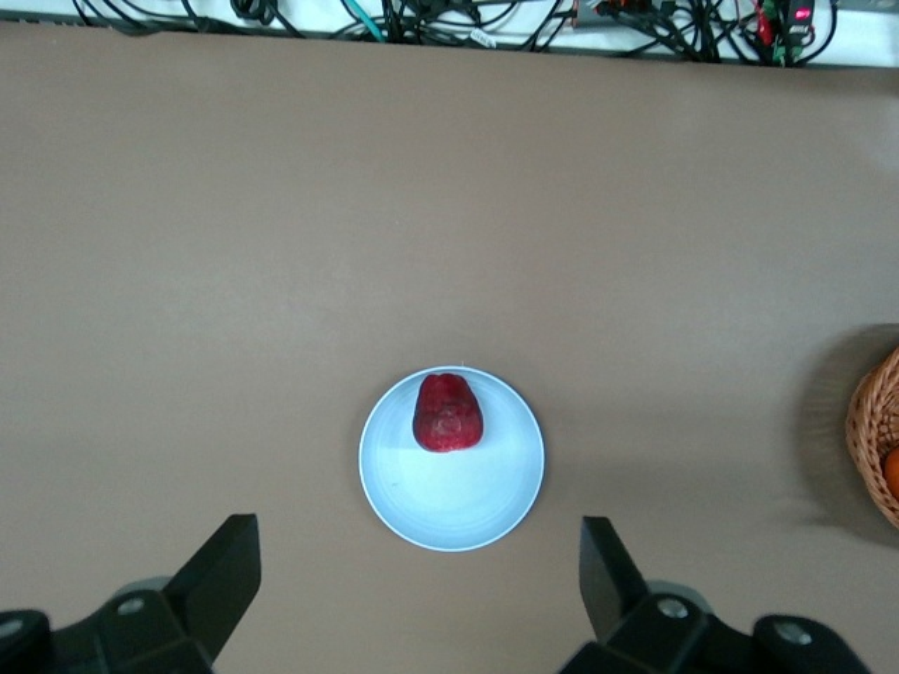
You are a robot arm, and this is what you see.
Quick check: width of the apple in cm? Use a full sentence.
The apple is approximately 6.4 cm in width.
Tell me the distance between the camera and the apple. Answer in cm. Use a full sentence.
The z-distance from the camera to the apple is 51.4 cm.
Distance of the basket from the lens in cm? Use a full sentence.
The camera sees the basket at a depth of 56.0 cm.
